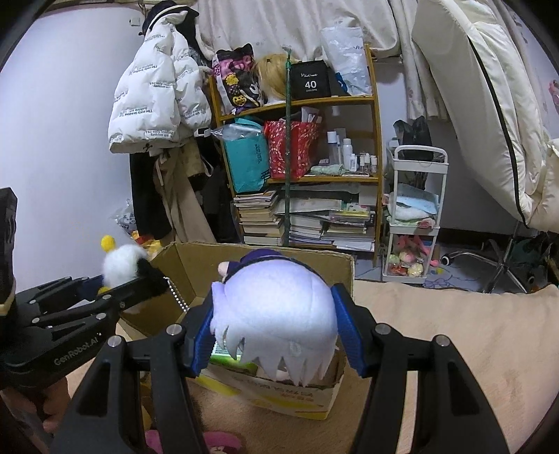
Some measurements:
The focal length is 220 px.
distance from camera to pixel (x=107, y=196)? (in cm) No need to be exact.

89

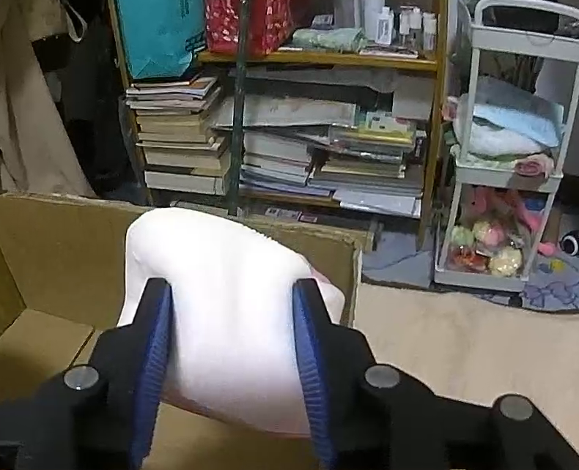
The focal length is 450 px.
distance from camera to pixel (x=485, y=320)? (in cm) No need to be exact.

31

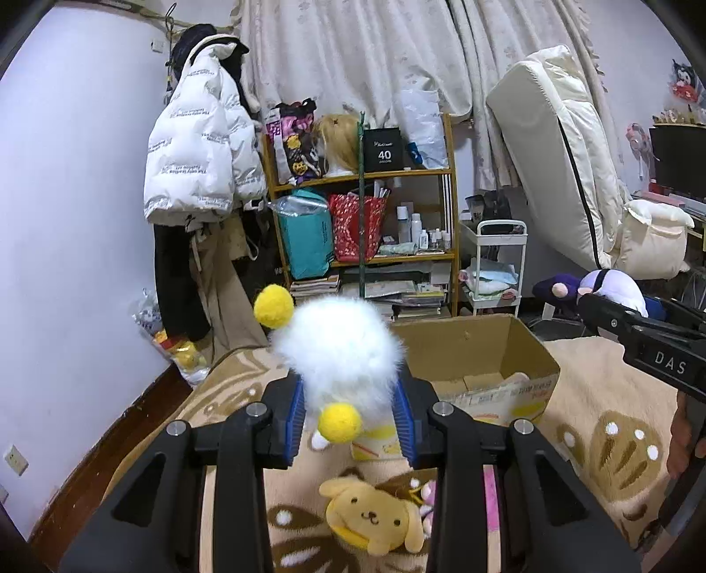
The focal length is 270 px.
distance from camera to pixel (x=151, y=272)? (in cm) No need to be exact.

95

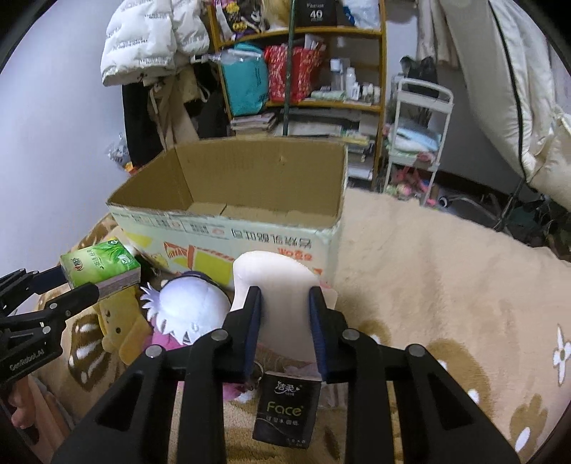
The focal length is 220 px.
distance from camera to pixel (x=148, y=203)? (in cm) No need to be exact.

25

